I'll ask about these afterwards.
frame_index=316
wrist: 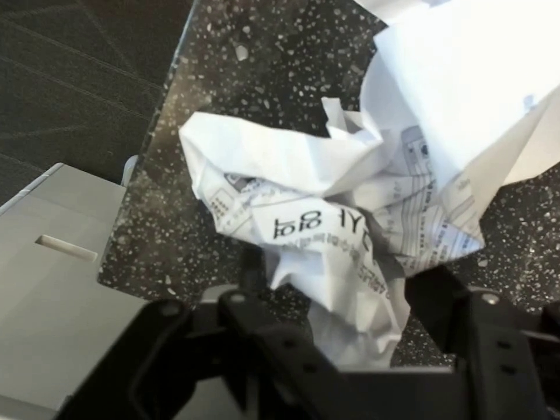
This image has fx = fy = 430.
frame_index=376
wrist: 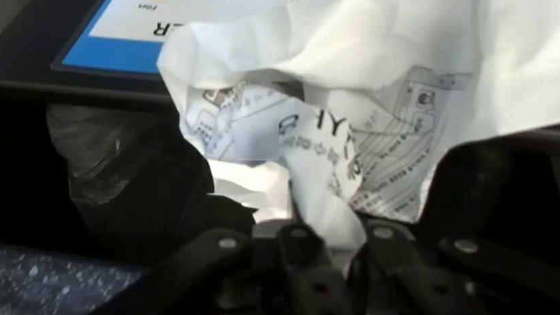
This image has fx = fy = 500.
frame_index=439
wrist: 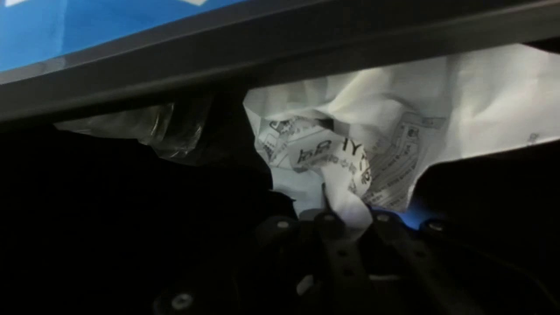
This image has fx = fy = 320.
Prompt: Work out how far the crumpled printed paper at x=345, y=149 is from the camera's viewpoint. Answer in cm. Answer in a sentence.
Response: Measured from the camera, the crumpled printed paper at x=345, y=149 is 14.0 centimetres away.

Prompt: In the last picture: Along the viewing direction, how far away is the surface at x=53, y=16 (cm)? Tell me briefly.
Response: The depth of the surface at x=53, y=16 is 15.5 centimetres.

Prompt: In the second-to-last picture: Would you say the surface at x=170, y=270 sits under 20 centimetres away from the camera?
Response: yes

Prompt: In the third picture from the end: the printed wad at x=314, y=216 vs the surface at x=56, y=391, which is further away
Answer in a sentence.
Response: Of the printed wad at x=314, y=216 and the surface at x=56, y=391, the camera is farther from the surface at x=56, y=391.

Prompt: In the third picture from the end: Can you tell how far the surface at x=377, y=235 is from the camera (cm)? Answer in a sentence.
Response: The camera is separated from the surface at x=377, y=235 by 15.2 centimetres.

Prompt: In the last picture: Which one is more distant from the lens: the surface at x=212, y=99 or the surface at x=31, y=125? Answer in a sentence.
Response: Ranking the surface at x=212, y=99 and the surface at x=31, y=125 by depth, the farther comes out as the surface at x=212, y=99.

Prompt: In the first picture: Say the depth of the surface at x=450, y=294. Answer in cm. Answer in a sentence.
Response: The camera is separated from the surface at x=450, y=294 by 13.4 centimetres.

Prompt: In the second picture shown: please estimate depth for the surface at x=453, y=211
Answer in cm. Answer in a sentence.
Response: Seen from the camera, the surface at x=453, y=211 lies at a depth of 44.8 centimetres.

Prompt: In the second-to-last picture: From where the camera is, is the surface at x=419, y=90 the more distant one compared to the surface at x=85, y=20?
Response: no

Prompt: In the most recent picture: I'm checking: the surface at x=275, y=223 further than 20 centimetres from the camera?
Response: no

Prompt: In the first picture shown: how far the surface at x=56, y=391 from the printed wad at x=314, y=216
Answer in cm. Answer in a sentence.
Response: The vector from the surface at x=56, y=391 to the printed wad at x=314, y=216 has a length of 48.1 centimetres.

